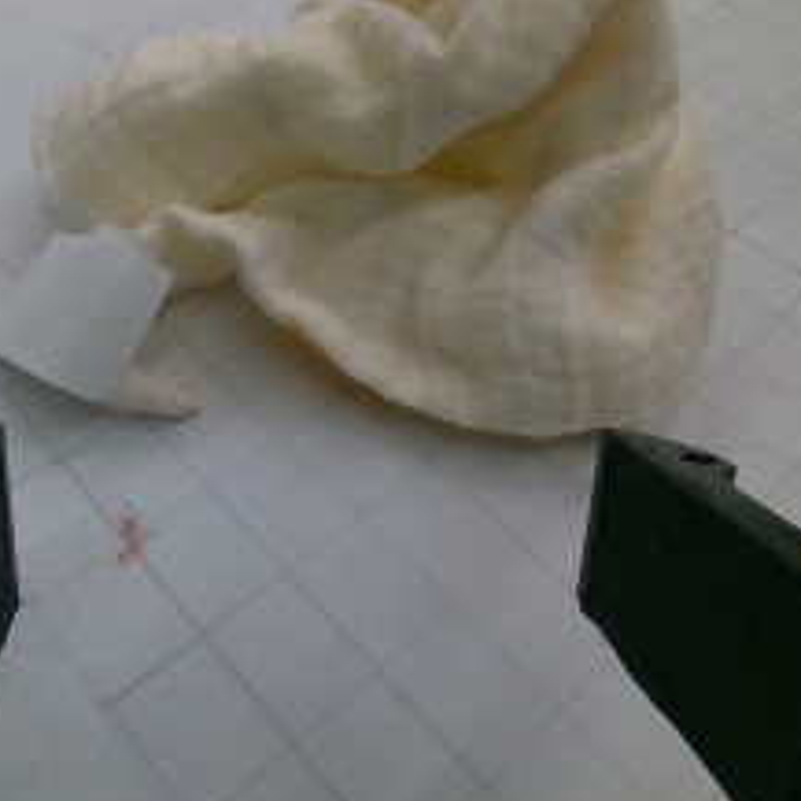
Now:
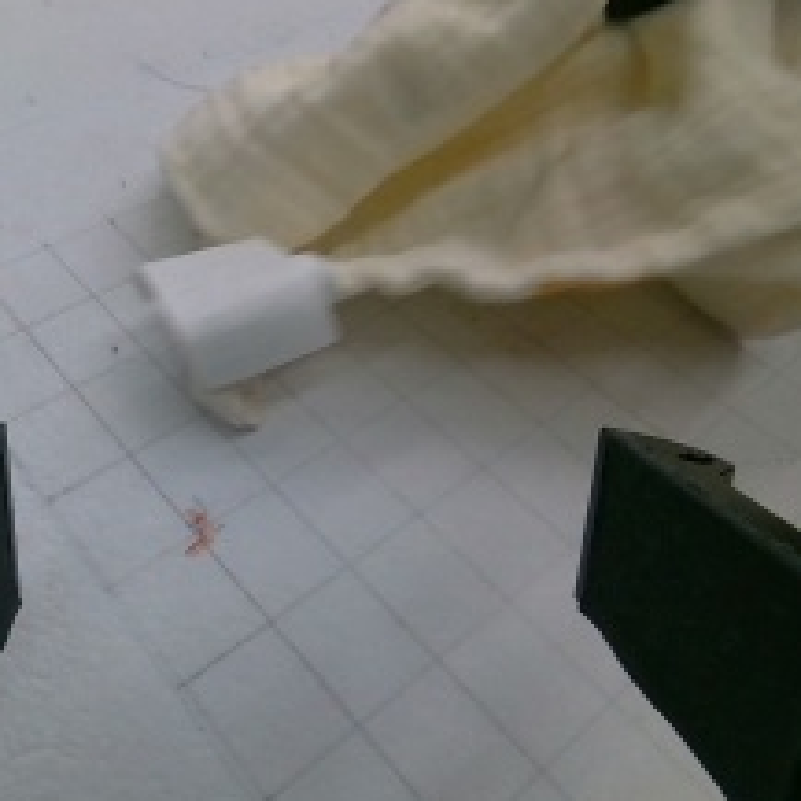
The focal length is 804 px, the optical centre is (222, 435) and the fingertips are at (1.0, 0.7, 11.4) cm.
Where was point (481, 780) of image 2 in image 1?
[422, 799]
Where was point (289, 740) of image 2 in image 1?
[220, 762]
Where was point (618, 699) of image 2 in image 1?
[567, 708]
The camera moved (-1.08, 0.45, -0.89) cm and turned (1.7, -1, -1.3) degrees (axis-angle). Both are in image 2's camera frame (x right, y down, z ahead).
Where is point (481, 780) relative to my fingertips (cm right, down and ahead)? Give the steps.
In image 1: (422, 799)
Lens distortion: small
With the camera's turn undone = (422, 799) rotated by (-1.7, 1, 1.3) degrees = (431, 835)
Disparity in y = 835 - 780 = 55 px
Pixels from centre = 835 - 435 = 400 px
Depth = (focal length * move down - pixels from centre * move ahead) / disparity = (804 * 0.45 - 400 * (-0.89)) / 55 = (361.8 - (-356)) / 55 = 717.8 / 55 = 13.1 cm
Right of the camera = (x - centre x) * depth / focal length = (481 - 222) * 13.1 / 804 = 4.2 cm
Down from the camera = (y - centre y) * depth / focal length = (780 - 435) * 13.1 / 804 = 5.6 cm
From the fingertips = (right, down, depth) - fingertips = (4.2, 5.6, 13.1) - (1.0, 0.7, 11.4) = (3.2, 4.9, 1.7) cm
Between the fingers? no
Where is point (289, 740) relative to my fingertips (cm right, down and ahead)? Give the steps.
In image 1: (220, 762)
Lens distortion: small
With the camera's turn undone = (220, 762) rotated by (-1.7, 1, 1.3) degrees = (226, 790)
Disparity in x = 226 - 289 = -63 px
Pixels from centre = 226 - 222 = 4 px
Depth = (focal length * move right - pixels from centre * move ahead) / disparity = (804 * (-1.08) - 4 * (-0.89)) / (-63) = (-868.32 - (-3.56)) / (-63) = -864.76 / (-63) = 13.7 cm
Right of the camera = (x - centre x) * depth / focal length = (289 - 222) * 13.7 / 804 = 1.1 cm
Down from the camera = (y - centre y) * depth / focal length = (740 - 435) * 13.7 / 804 = 5.2 cm
From the fingertips = (right, down, depth) - fingertips = (1.1, 5.2, 13.7) - (1.0, 0.7, 11.4) = (0.1, 4.5, 2.3) cm
Between the fingers? no
